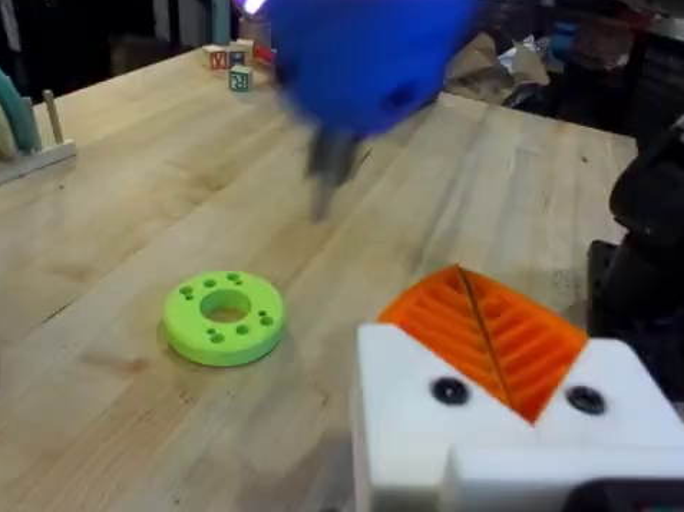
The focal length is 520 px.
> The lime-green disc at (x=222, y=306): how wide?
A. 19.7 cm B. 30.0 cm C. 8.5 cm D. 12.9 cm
C.
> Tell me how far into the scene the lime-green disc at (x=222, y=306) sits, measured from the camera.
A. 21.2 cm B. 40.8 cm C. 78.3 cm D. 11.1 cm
B.
